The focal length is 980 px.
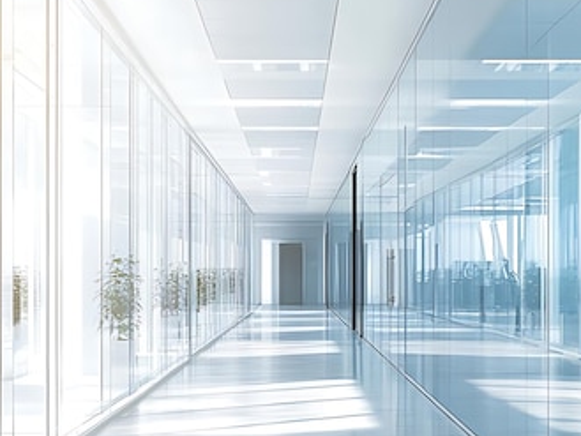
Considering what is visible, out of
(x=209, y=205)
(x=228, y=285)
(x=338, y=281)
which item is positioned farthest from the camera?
(x=338, y=281)

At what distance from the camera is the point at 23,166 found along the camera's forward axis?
7.73 m

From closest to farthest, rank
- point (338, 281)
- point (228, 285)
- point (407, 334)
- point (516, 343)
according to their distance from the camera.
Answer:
point (516, 343)
point (407, 334)
point (228, 285)
point (338, 281)

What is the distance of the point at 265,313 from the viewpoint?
115ft

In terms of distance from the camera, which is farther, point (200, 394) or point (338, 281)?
point (338, 281)

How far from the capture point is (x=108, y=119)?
9976 mm

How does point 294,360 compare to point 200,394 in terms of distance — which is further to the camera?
point 294,360

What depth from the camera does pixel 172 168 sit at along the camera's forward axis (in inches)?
584

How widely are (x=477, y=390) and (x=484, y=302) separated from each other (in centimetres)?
74

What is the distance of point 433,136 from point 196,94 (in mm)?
5483

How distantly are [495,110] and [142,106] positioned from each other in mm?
6273

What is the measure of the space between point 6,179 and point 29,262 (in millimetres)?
665

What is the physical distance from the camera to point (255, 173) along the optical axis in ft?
82.5

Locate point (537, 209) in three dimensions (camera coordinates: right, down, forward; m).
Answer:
(1.48, -0.05, 5.85)

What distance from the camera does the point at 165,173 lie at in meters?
13.9

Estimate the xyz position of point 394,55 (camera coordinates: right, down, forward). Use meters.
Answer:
(1.27, -1.97, 12.01)

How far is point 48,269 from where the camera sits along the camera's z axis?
7.80m

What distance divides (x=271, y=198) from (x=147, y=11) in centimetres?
2308

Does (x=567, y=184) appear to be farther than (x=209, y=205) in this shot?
No

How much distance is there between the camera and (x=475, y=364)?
7.55m

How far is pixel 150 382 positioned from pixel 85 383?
2932 mm

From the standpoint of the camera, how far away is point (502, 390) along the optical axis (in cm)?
668

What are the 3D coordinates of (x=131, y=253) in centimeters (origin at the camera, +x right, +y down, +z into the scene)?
(-179, 40, 1106)
